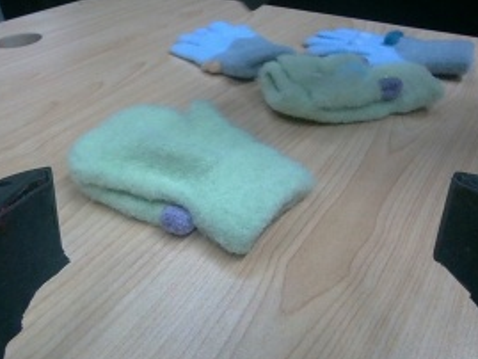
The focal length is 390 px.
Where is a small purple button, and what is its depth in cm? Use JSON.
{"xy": [178, 219], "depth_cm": 17.0}
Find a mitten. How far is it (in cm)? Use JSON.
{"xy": [191, 175], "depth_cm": 18.5}
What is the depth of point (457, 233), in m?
0.08
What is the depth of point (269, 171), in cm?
18.1
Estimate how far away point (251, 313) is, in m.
0.14
